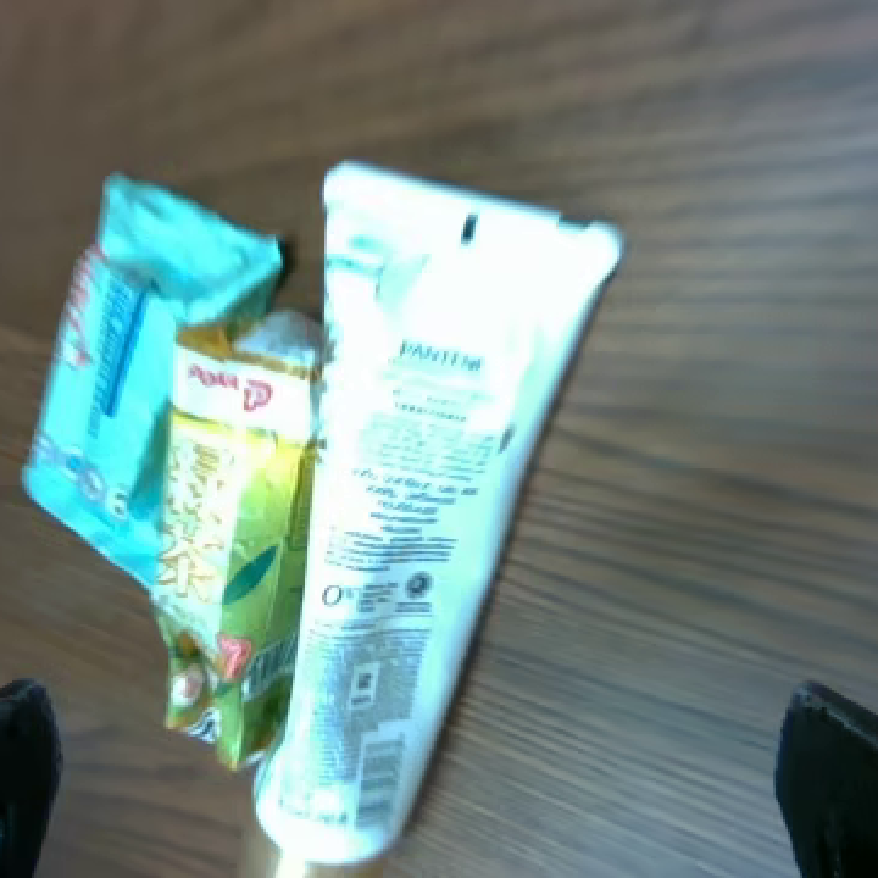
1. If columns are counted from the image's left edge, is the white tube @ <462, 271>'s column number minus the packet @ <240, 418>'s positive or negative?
positive
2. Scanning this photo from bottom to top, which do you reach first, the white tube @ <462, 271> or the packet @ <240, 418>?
the packet
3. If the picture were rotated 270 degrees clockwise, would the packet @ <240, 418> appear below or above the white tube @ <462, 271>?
below
